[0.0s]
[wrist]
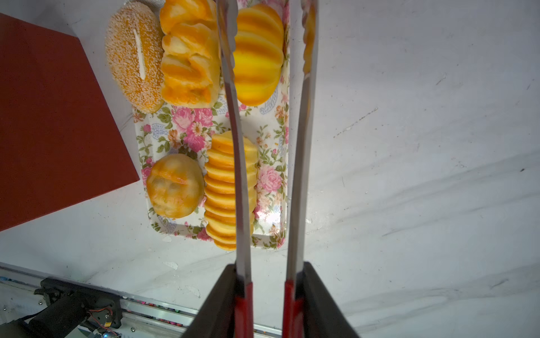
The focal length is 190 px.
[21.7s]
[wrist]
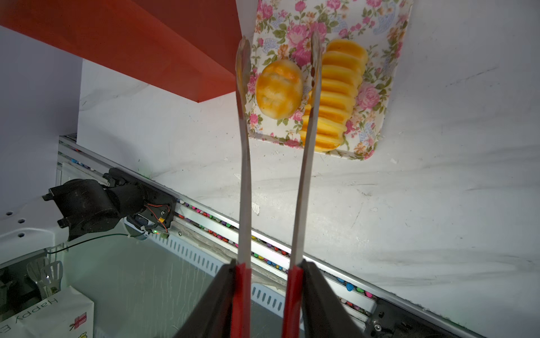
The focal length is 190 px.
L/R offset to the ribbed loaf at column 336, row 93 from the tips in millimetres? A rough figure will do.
91 to the right

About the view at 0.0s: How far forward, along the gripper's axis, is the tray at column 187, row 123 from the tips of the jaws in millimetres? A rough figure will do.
195

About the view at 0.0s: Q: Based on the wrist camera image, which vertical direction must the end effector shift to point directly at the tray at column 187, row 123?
up

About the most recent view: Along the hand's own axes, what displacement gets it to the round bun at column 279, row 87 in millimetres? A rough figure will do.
16 to the right / 60 up / 225 forward

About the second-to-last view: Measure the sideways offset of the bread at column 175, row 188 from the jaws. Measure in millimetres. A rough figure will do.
116 to the left

